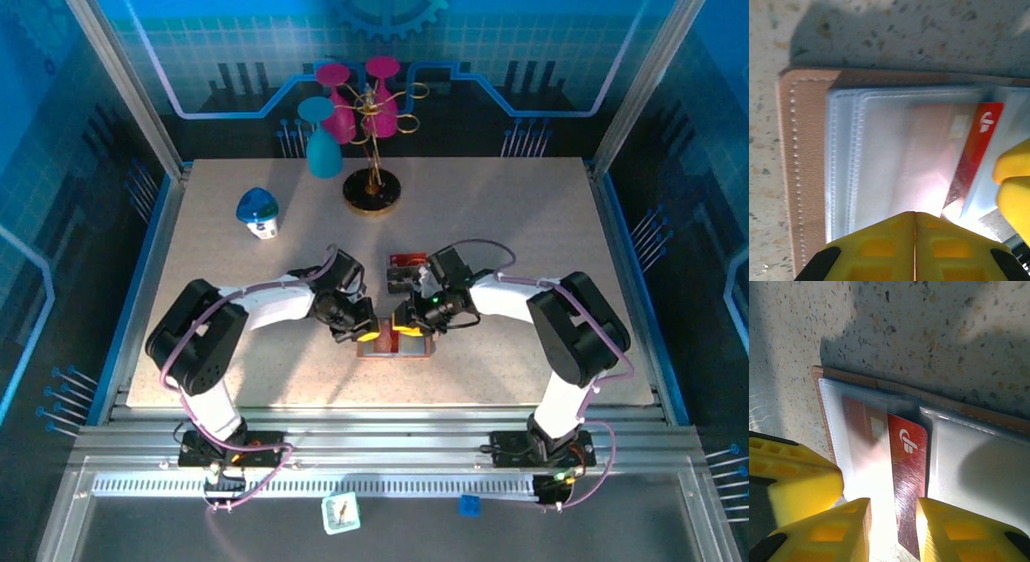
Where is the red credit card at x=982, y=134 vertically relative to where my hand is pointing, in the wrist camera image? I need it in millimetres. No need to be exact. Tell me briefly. Should be 24mm up.
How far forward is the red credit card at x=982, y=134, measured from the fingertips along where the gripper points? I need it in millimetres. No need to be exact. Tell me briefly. 35mm in the pointing direction.
